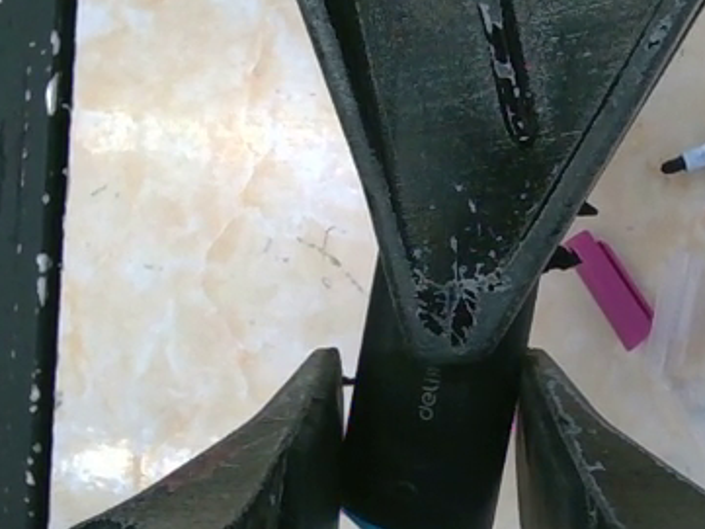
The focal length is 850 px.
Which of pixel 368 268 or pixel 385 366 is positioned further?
pixel 368 268

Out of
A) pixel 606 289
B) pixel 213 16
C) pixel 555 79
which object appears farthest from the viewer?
pixel 213 16

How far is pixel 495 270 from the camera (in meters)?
0.116

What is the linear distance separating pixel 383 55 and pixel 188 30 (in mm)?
202

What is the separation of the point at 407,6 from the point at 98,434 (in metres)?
0.238

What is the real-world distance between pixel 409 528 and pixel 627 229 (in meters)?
0.178

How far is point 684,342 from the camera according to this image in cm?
27.5

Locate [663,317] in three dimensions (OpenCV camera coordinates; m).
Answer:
(0.106, 0.018, 0.277)

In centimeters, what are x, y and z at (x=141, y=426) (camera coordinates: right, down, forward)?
(-7.2, 5.6, 30.7)

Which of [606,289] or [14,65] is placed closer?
[606,289]

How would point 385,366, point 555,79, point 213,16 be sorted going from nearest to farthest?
point 555,79 → point 385,366 → point 213,16

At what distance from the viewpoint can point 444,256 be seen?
0.118 meters

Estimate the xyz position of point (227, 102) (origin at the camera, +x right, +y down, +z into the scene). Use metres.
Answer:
(-0.042, -0.056, 0.299)

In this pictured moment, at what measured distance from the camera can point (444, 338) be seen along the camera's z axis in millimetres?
121

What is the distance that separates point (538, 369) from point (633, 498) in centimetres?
4.7

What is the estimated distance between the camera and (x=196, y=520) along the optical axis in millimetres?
79

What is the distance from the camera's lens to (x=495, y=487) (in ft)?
0.434

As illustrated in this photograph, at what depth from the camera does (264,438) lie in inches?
4.14

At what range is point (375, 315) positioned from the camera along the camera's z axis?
13.1 centimetres

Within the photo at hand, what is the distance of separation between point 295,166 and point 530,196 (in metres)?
0.191

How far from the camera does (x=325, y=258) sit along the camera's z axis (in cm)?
29.6

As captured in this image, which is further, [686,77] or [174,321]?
[174,321]

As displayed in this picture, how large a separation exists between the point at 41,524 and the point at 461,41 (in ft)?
0.879
